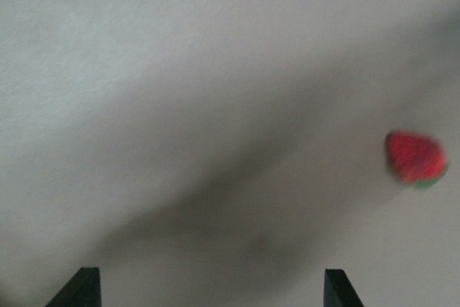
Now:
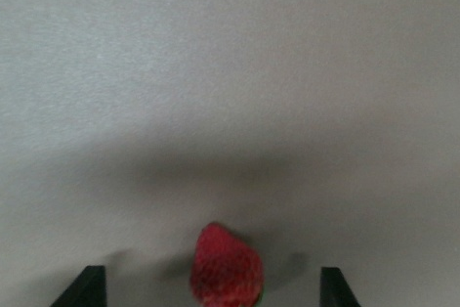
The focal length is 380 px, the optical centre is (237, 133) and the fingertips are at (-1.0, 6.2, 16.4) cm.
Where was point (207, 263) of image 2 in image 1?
[407, 157]
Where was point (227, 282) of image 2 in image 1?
[423, 161]
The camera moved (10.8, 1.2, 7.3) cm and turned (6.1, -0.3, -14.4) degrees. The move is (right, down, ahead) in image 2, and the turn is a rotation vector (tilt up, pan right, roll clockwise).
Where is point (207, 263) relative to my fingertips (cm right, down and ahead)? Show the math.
Match in image 1: (407, 157)
Lens distortion: small
Without the rotation = (407, 157) rotated by (-6.1, 0.3, 14.4) degrees = (396, 241)
Disparity in x = 396 - 207 = 189 px
Pixels from centre = 396 - 237 = 159 px
Depth = (focal length × move right - pixels from centre × move ahead) / disparity = (380 × 10.8 - 159 × 7.3) / 189 = (4104 - 1160.7) / 189 = 2943.3 / 189 = 15.6 cm
Right of the camera = (x - centre x) × depth / focal length = (207 - 237) × 15.6 / 380 = -1.2 cm
Down from the camera = (y - centre y) × depth / focal length = (263 - 133) × 15.6 / 380 = 5.3 cm
From the fingertips = (right, down, depth) - fingertips = (-1.2, 5.3, 15.6) - (-1.0, 6.2, 16.4) = (-0.2, -0.9, -0.8) cm
Would the fingertips close on that exact spot? yes
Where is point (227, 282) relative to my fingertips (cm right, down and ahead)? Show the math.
Match in image 1: (423, 161)
Lens distortion: small
Without the rotation = (423, 161) rotated by (-6.1, 0.3, 14.4) degrees = (411, 249)
Disparity in x = 411 - 227 = 184 px
Pixels from centre = 411 - 237 = 174 px
Depth = (focal length × move right - pixels from centre × move ahead) / disparity = (380 × 10.8 - 174 × 7.3) / 184 = (4104 - 1270.2) / 184 = 2833.8 / 184 = 15.4 cm
Right of the camera = (x - centre x) × depth / focal length = (227 - 237) × 15.4 / 380 = -0.4 cm
Down from the camera = (y - centre y) × depth / focal length = (282 - 133) × 15.4 / 380 = 6.0 cm
From the fingertips = (right, down, depth) - fingertips = (-0.4, 6.0, 15.4) - (-1.0, 6.2, 16.4) = (0.6, -0.2, -1.0) cm
Would the fingertips close on that exact spot? yes
